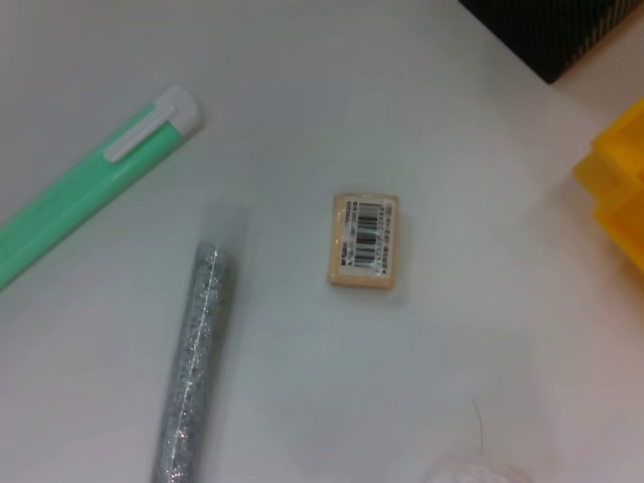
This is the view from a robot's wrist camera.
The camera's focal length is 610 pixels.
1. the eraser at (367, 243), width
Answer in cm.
about 2.2 centimeters
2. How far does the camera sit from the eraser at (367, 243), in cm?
about 20.8 centimeters
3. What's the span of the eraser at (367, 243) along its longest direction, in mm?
about 32 millimeters
